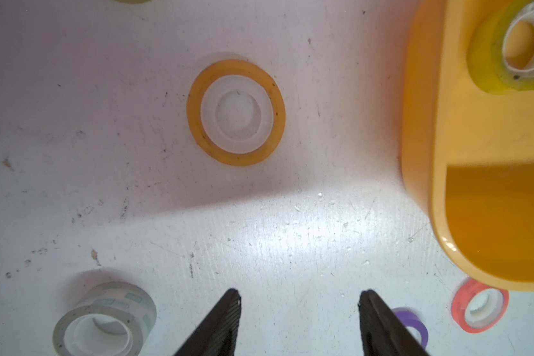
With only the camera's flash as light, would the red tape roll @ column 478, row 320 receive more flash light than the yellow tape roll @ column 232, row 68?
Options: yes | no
no
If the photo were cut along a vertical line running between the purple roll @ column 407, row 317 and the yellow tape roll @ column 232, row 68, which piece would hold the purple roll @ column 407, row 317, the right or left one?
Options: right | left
right
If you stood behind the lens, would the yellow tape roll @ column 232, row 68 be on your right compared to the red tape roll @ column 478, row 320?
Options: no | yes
no
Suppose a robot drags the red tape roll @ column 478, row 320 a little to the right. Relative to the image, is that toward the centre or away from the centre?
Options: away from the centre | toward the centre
away from the centre
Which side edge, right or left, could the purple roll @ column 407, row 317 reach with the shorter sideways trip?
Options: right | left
right
